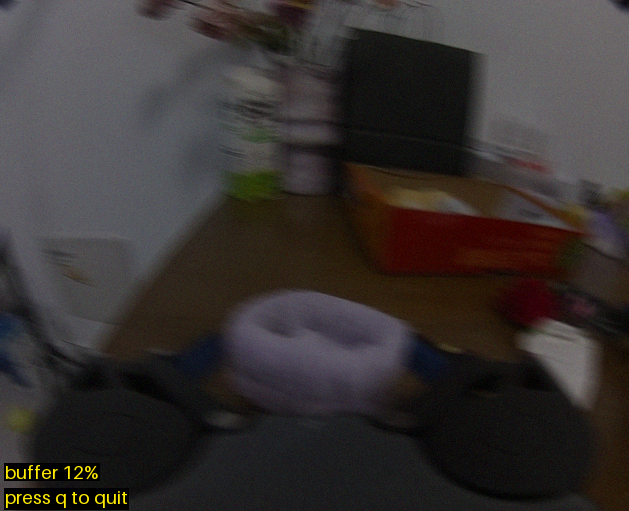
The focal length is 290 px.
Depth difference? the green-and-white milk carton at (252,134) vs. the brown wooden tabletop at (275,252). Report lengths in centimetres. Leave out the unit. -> 11.3
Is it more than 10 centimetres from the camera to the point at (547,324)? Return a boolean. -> True
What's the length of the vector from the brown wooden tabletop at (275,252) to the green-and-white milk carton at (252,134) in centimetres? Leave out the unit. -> 23.4
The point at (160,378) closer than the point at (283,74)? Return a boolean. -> True
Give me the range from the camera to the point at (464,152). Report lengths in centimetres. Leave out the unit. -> 48.7
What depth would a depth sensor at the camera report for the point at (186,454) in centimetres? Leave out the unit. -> 4.4
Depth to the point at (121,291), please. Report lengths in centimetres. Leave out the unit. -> 78.0
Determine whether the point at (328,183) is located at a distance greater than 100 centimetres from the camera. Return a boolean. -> False
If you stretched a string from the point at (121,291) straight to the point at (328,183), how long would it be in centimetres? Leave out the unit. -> 71.1
